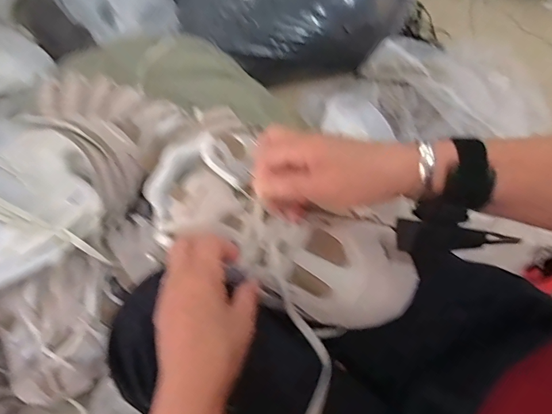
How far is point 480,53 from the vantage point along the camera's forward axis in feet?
3.221

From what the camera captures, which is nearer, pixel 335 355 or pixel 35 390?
pixel 335 355

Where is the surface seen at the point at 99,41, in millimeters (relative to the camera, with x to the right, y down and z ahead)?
(-376, -354, 879)

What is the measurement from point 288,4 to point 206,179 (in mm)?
689

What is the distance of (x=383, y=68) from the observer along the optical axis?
928 millimetres

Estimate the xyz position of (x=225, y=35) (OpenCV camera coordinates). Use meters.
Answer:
(-0.112, -0.375, 0.904)

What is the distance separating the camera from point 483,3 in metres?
1.093

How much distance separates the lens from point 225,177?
0.375m

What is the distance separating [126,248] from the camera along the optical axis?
48.6 cm

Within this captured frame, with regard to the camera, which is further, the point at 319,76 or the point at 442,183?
the point at 319,76

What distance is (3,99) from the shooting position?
0.944 metres

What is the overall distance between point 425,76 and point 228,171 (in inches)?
26.99

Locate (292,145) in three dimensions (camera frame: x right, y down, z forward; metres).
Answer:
(0.014, -0.049, 0.330)

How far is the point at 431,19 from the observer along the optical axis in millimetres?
1030

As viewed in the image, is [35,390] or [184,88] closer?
[35,390]

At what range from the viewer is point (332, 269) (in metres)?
0.349

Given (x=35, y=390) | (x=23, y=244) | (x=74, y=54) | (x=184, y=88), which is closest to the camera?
(x=23, y=244)

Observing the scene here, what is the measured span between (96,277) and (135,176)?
12.6cm

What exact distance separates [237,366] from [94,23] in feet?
2.850

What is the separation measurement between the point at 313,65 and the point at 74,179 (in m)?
0.607

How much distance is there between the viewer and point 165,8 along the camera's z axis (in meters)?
0.896

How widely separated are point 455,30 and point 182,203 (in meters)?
0.936

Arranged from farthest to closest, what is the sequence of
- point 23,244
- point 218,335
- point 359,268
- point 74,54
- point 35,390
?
1. point 74,54
2. point 35,390
3. point 23,244
4. point 359,268
5. point 218,335
